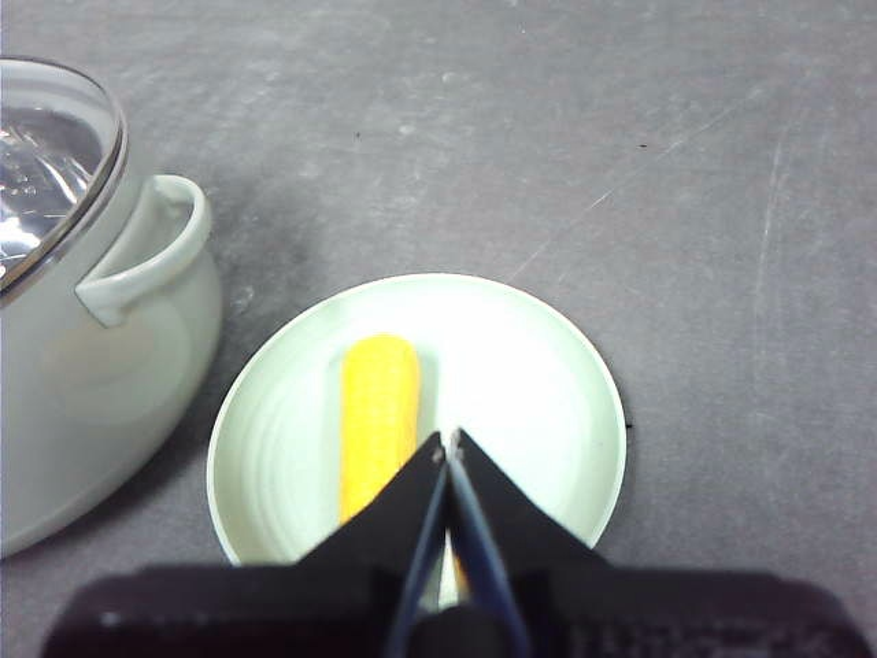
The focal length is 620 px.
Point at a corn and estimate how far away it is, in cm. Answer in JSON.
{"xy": [377, 411], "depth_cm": 29.1}
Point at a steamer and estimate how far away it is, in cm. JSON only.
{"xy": [82, 344], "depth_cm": 25.1}
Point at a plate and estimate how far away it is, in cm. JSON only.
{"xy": [535, 383], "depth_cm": 33.5}
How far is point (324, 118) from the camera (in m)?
0.537
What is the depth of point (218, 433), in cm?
30.7
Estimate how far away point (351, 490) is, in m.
0.270
